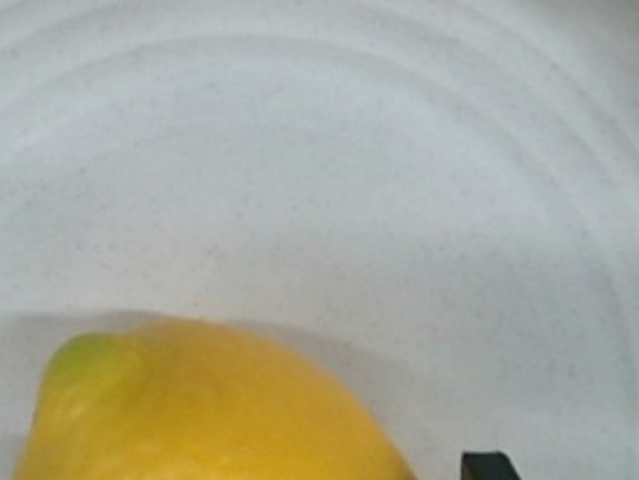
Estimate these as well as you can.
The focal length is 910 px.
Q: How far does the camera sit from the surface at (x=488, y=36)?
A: around 16.6 cm
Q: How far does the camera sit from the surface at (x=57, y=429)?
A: around 13.7 cm
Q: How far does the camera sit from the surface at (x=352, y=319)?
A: around 18.1 cm
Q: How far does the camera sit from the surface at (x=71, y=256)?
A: around 17.0 cm
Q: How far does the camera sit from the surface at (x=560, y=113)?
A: around 17.1 cm
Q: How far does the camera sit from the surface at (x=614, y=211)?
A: around 17.7 cm
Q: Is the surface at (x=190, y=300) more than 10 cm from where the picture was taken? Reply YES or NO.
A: YES
